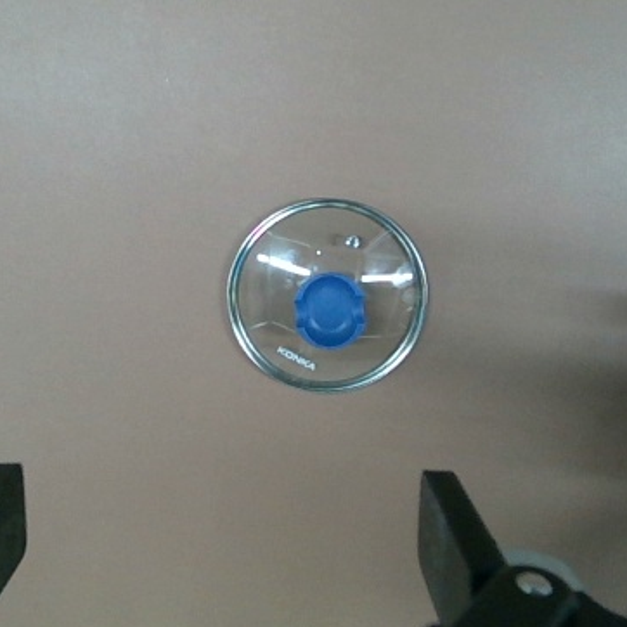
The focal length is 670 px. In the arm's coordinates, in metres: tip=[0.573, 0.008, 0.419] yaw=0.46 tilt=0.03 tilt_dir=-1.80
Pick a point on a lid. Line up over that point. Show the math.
Lid: at (326, 277)
Where the gripper would land: (264, 271)
Gap right in the image ≈ 0.051 m
Gap up in the image ≈ 0.001 m
Image right, in the arm's axes = (cos(yaw), sin(yaw)) = (cos(0.46), sin(0.46)) = (0.896, 0.444)
Image up, in the arm's axes = (-sin(yaw), cos(yaw)) = (-0.444, 0.896)
Move = gap right · image right + gap up · image up = 0.051 · (0.896, 0.444) + 0.001 · (-0.444, 0.896) = (0.045, 0.024) m
Goal = tip + move = (0.573, 0.008) + (0.045, 0.024) = (0.618, 0.032) m
Length of the move = √(0.045² + 0.024²) = 0.051 m
Lined up already (within 0.02 m)? 0.051 ≥ 0.02, so no
